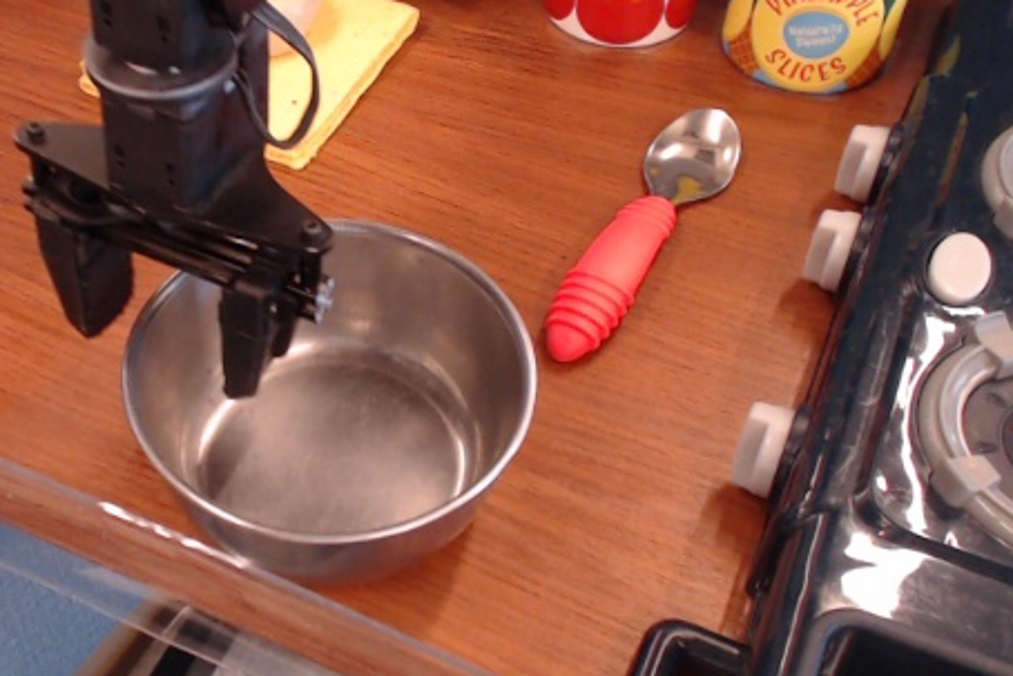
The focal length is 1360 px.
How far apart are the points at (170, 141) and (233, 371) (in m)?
0.079
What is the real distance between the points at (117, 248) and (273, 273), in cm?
7.1
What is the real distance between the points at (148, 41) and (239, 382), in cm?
11.3
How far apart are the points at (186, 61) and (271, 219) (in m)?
0.054
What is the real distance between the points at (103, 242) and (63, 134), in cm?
4.0
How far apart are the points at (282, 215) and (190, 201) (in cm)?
2.5
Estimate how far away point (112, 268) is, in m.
0.430
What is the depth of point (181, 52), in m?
0.340
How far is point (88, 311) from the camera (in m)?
0.425
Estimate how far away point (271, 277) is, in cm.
37.8
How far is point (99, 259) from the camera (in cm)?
42.0
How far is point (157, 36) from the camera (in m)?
0.340
